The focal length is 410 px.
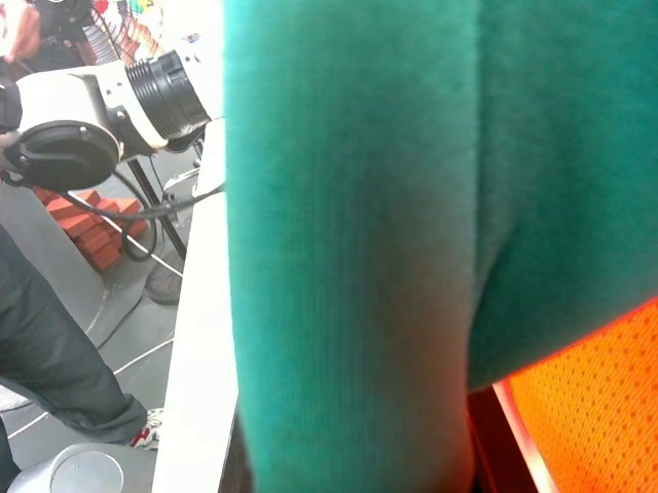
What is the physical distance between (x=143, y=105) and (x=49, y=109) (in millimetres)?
57

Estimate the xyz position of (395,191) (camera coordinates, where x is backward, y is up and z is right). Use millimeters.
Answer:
(-65, 9, 11)

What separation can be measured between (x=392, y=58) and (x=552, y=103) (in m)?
0.029

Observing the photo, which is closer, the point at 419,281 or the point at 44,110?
the point at 419,281

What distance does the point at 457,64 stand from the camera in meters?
0.063

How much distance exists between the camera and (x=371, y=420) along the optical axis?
7.1cm

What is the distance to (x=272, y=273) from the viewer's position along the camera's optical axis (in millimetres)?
66

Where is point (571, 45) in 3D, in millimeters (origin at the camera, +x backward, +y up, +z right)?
(-66, 33, 41)

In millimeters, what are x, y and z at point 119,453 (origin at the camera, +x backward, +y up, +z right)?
(-358, -185, -182)

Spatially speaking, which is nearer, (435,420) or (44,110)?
(435,420)

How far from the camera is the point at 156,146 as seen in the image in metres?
0.305

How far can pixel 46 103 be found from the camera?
264mm

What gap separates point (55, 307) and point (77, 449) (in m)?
0.497

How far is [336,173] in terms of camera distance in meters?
0.063

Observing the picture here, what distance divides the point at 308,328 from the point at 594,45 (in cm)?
6.7

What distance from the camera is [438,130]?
0.065 meters

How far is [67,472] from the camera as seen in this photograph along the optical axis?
0.344 meters

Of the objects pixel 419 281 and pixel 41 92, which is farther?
pixel 41 92

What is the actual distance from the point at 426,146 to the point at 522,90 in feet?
0.059

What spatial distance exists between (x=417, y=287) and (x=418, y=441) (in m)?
0.027

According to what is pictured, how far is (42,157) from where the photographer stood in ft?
0.876
